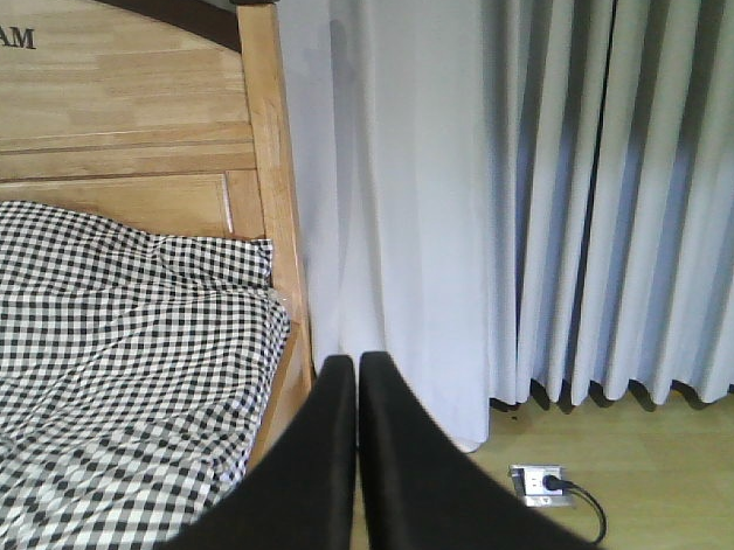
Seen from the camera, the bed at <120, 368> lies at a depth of 35.4 inches.
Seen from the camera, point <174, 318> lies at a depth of 38.7 inches.
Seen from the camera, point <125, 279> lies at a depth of 41.3 inches.
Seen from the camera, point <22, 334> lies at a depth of 37.0 inches.
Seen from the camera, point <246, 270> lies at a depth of 44.9 inches.
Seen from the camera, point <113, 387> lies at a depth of 33.6 inches.
